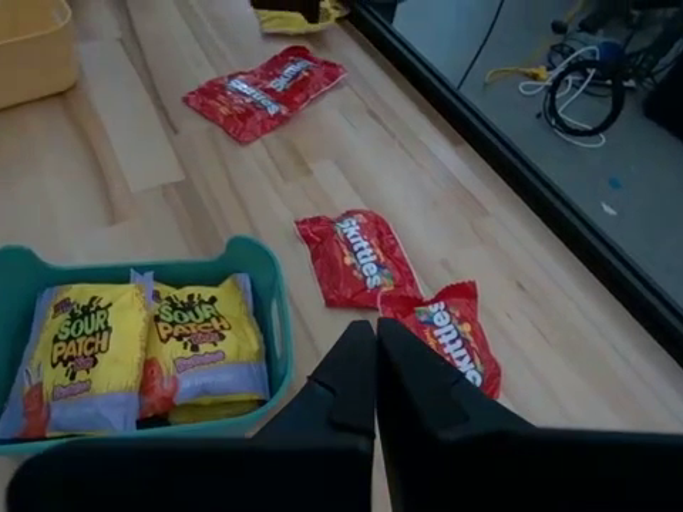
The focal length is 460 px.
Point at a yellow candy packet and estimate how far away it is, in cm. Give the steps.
Pixel: (204, 369)
Edges: (147, 350), (260, 339)
Size in pixels = √((260 - 147)² + (350 - 339)²) = 114 px
Real size ≈ 5.8 cm
Depth = focal length · real size / size in pixels = 460 · 5.8 / 114 = 23.4 cm
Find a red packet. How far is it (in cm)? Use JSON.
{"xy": [362, 268], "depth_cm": 31.5}
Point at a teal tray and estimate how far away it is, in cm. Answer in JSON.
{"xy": [2, 285], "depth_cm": 23.7}
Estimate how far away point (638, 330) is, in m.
0.327
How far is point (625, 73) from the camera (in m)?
1.962
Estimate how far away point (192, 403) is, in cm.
22.6
